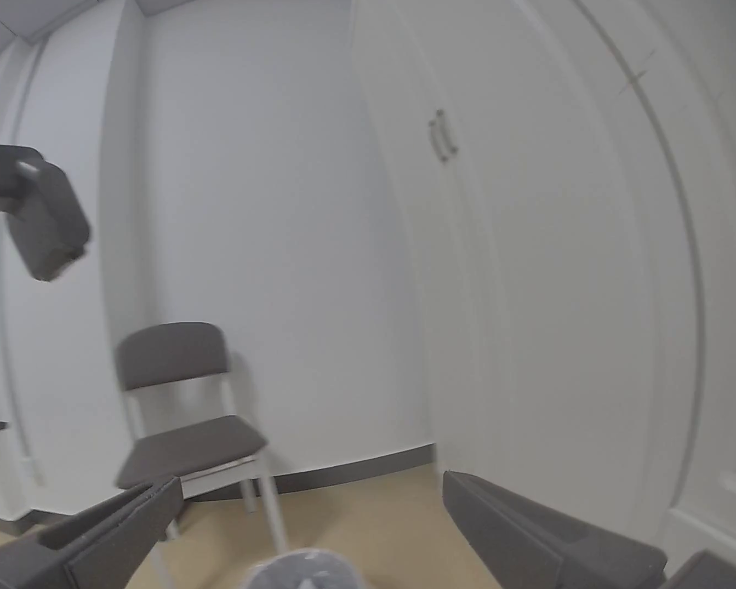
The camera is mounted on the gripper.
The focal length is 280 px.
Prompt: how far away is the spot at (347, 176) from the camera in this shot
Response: It's roughly 1.192 m from the lens.

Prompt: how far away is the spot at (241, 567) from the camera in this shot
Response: It's roughly 0.552 m from the lens.

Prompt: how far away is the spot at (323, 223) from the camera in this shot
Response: It's roughly 1.150 m from the lens.

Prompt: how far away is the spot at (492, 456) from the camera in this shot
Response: It's roughly 0.580 m from the lens.

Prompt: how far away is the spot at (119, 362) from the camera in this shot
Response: It's roughly 0.682 m from the lens.

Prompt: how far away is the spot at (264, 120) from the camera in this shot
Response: It's roughly 1.154 m from the lens.

